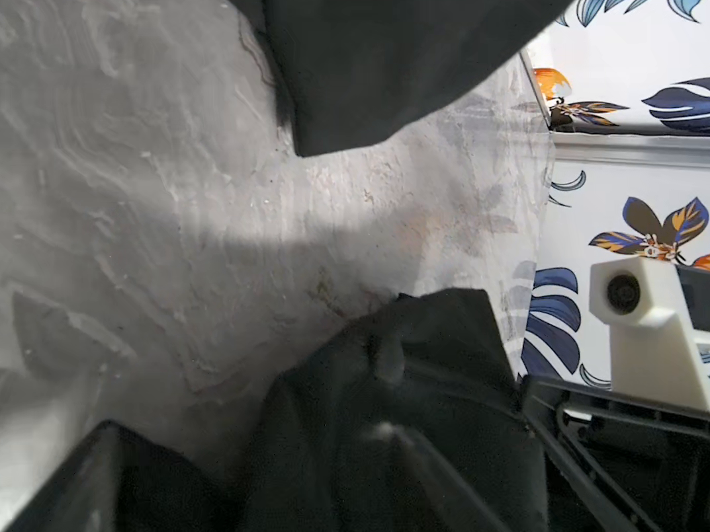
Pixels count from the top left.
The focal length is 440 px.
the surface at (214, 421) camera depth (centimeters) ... 14.8
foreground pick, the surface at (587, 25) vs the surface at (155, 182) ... surface at (155, 182)
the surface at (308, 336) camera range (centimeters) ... 18.9
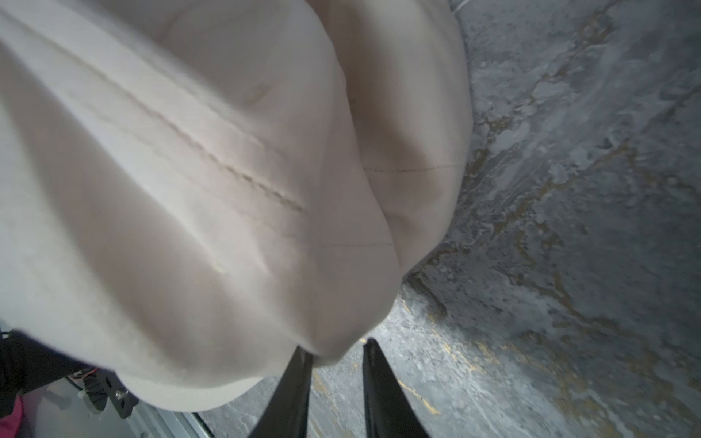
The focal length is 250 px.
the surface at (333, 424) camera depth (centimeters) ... 15.8
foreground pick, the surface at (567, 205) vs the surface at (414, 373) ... surface at (567, 205)
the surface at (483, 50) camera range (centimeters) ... 11.8
